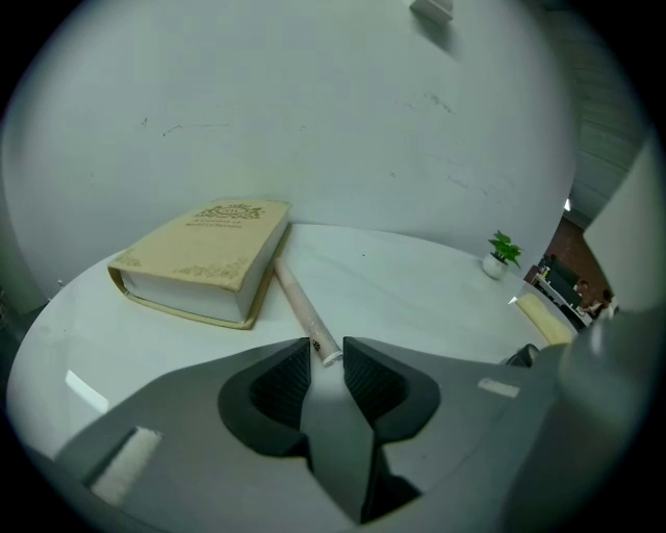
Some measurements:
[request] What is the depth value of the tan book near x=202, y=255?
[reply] 4.2 in
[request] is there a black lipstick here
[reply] no
